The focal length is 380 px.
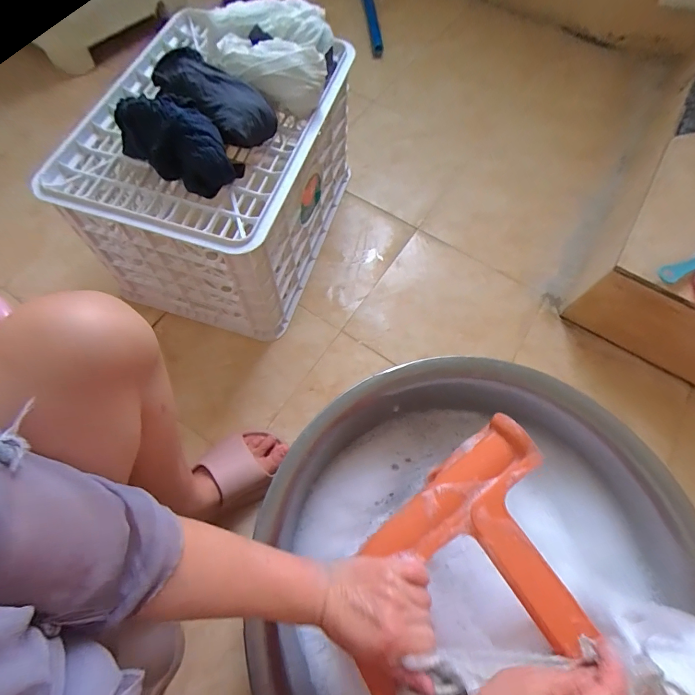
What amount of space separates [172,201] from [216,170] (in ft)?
0.256

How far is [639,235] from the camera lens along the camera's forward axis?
2.128 ft

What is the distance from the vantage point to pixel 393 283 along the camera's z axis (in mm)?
782

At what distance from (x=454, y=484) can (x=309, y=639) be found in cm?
31.0

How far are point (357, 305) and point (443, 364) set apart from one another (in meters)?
0.270

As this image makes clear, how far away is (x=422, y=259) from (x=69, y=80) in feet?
3.153

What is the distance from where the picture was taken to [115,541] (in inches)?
10.16

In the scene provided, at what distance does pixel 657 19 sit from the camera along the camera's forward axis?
1042mm

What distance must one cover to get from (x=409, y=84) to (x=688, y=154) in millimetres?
689

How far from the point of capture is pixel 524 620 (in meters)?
0.473

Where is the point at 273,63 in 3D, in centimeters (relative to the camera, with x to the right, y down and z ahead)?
(-10.0, -38.3, 51.9)

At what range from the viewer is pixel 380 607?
32.8cm

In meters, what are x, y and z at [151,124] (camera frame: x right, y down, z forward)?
(-0.247, -0.280, 0.480)

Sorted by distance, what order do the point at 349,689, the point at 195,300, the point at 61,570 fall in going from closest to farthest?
1. the point at 61,570
2. the point at 349,689
3. the point at 195,300

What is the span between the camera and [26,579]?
211mm

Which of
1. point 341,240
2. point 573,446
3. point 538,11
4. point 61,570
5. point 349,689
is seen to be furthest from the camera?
point 538,11

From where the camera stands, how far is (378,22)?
1085mm

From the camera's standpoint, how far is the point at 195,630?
0.528m

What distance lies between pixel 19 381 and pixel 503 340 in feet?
2.363

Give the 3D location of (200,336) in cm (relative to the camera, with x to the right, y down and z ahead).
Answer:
(-26.9, -2.0, 69.5)

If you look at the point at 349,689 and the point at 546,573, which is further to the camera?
the point at 349,689

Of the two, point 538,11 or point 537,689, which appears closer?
point 537,689
